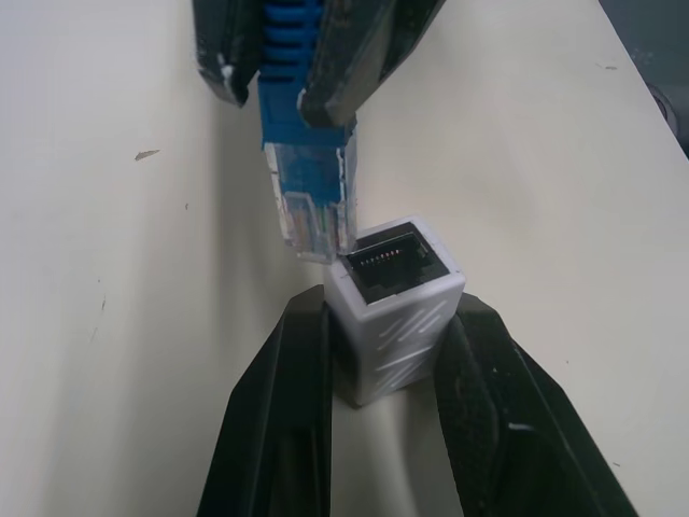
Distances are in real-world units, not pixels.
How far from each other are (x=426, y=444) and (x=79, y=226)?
10.1 cm

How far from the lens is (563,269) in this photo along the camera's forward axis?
0.363 ft

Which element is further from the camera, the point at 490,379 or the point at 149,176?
the point at 149,176

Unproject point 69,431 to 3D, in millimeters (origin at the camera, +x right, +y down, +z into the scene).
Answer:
(-57, 36, 87)

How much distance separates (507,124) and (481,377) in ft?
0.320

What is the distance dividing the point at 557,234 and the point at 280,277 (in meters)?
0.076

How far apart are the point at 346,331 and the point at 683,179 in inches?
4.91

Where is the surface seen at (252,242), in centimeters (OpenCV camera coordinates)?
(-2.4, -0.5, 11.1)

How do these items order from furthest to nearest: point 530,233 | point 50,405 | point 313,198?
point 530,233
point 50,405
point 313,198

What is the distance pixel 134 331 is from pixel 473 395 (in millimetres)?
76

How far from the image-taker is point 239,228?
11.3cm

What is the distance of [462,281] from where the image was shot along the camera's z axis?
72mm

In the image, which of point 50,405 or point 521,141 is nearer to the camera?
point 50,405

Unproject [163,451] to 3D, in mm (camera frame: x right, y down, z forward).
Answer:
(-37, 39, 87)

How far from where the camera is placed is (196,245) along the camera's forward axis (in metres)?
0.110

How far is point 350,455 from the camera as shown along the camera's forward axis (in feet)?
0.282

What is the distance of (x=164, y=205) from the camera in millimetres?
115

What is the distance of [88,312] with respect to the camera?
10.0cm

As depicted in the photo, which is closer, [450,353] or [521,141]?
[450,353]

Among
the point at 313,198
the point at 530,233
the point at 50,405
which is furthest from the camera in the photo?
the point at 530,233

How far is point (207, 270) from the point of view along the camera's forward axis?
0.349ft

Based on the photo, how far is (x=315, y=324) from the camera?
0.077m

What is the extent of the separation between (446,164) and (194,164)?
7.3cm
